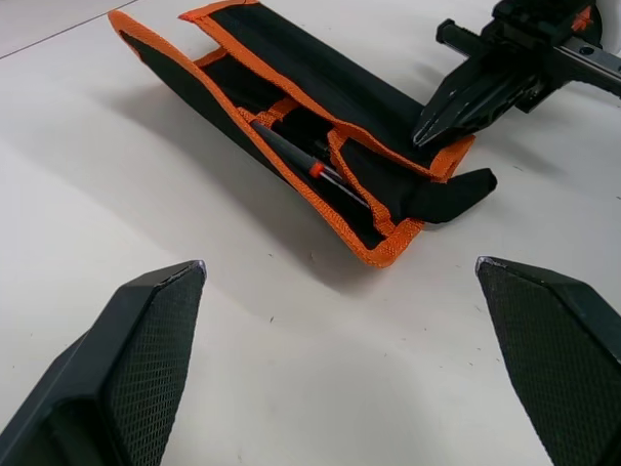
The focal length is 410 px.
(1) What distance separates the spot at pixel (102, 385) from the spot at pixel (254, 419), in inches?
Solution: 3 in.
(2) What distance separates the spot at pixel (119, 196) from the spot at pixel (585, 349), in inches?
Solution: 7 in.
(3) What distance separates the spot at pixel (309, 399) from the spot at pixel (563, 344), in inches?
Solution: 3 in.
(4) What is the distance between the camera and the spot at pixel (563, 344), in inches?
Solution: 3 in.
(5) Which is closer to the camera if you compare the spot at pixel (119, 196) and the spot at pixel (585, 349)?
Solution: The spot at pixel (585, 349).
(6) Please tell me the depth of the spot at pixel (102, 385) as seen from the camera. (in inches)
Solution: 2 in.
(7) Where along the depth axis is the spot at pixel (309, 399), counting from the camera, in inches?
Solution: 5 in.
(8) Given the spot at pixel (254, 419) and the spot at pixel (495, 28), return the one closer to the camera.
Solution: The spot at pixel (254, 419).
